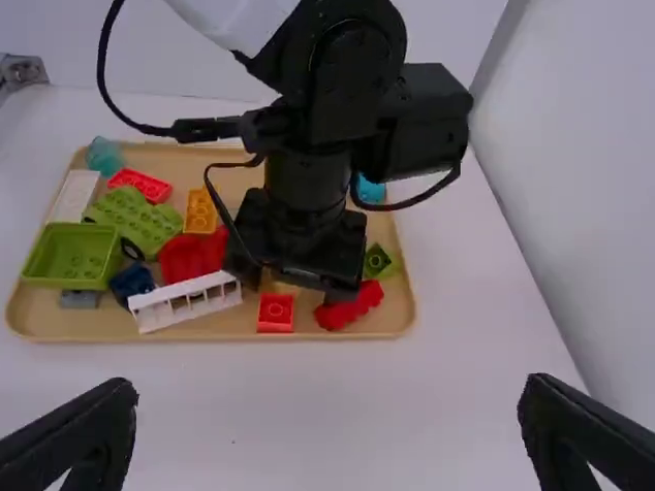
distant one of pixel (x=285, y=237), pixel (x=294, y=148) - Pixel (x=285, y=237)
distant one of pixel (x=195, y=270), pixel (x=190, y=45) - Pixel (x=190, y=45)
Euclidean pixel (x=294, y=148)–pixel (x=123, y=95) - 19.3 inches
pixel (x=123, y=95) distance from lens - 23.2 inches
